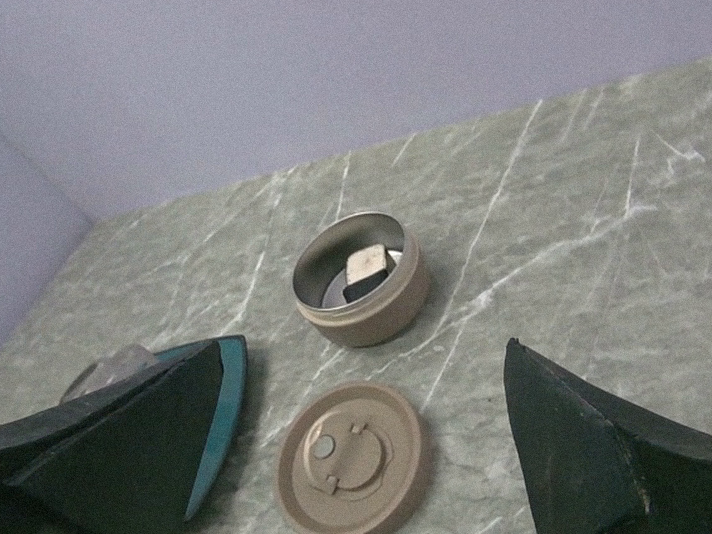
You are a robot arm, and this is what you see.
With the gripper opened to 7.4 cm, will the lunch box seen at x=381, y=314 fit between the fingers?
No
